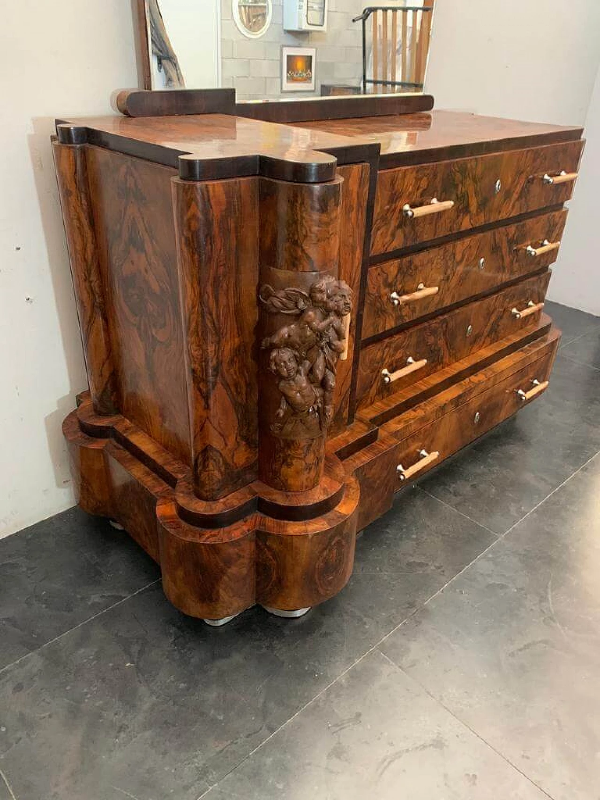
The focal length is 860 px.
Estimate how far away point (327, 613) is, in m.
2.010
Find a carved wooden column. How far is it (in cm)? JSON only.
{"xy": [299, 329], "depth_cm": 164.1}
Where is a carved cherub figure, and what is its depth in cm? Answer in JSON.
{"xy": [313, 330], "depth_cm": 163.8}
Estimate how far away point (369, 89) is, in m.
2.318
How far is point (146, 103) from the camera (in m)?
1.902
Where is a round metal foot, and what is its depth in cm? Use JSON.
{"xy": [287, 613], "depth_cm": 198.0}
